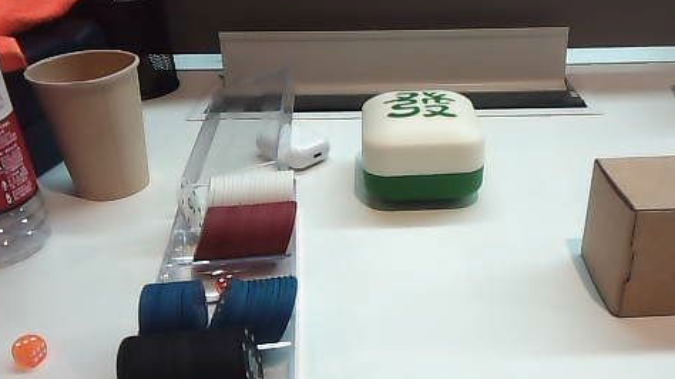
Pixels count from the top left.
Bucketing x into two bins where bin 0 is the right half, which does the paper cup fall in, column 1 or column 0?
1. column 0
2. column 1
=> 2.
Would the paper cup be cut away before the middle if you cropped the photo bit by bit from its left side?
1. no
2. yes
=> 2.
